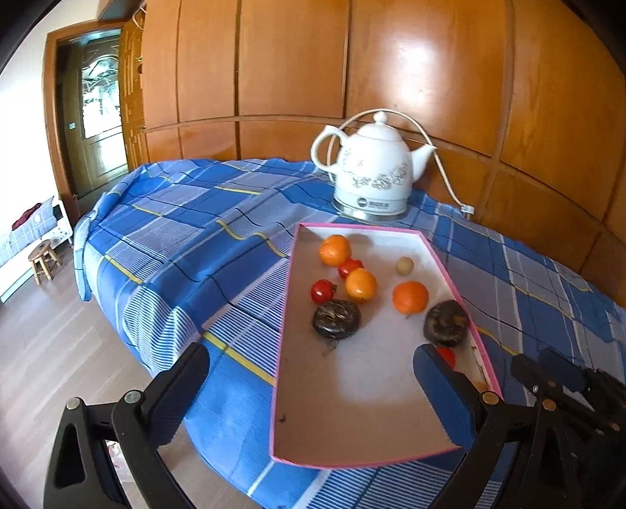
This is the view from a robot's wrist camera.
Estimate the true distance between the point at <442, 196> and the point at <313, 381>. Use meters. Roughly is fine. Format: JSON
Answer: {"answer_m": 0.54}
quick q: the point at <500, 164> under 1 m from the cam? Format: JSON
Answer: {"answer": true}
Q: distance between the point at <493, 142> and the point at <500, 164> (meters)? Roughly is fine. Format: JSON
Answer: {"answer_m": 0.06}
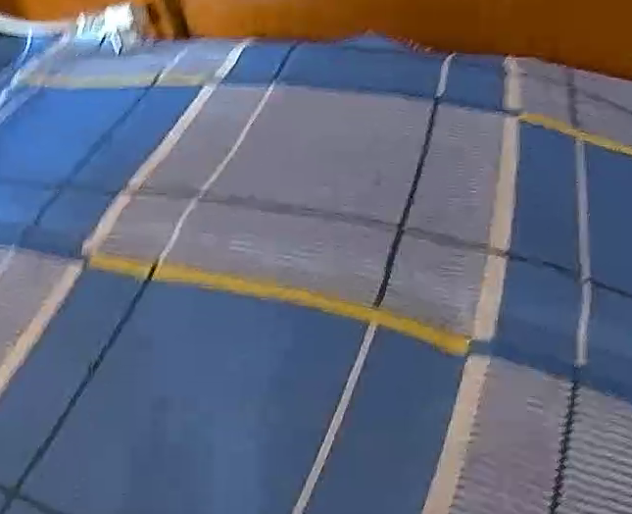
Estimate the true distance between the point at <528, 245> and the point at <8, 379>. Use meters. Roughly is fine. Format: JSON
Answer: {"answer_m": 0.22}
quick q: the point at <580, 413> under 0.11 m from the cam? Format: JSON
Answer: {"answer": false}
Q: distance between the point at <513, 206> and the point at <371, 94> (meters)? Roughly is fine. Format: JSON
Answer: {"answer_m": 0.11}
